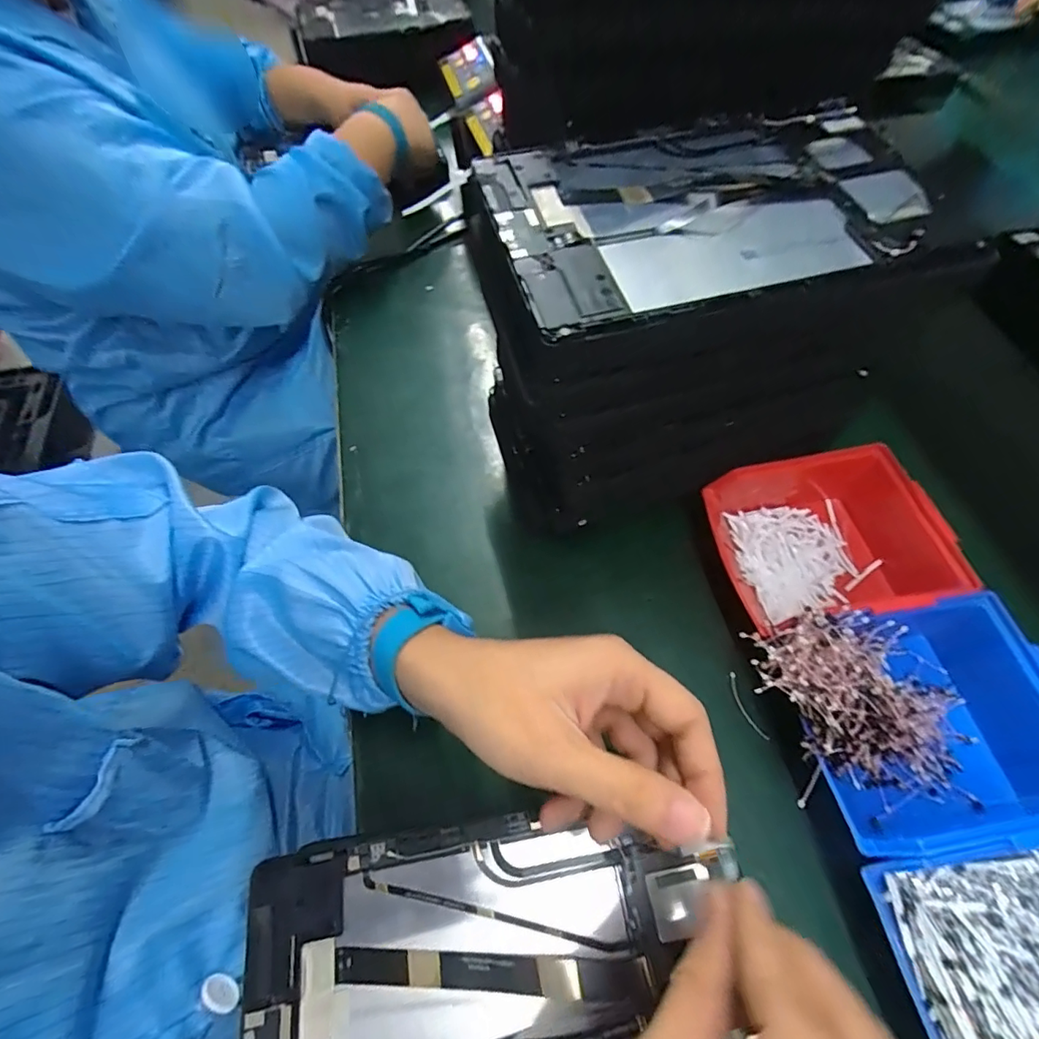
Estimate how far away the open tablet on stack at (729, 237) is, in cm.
27.4
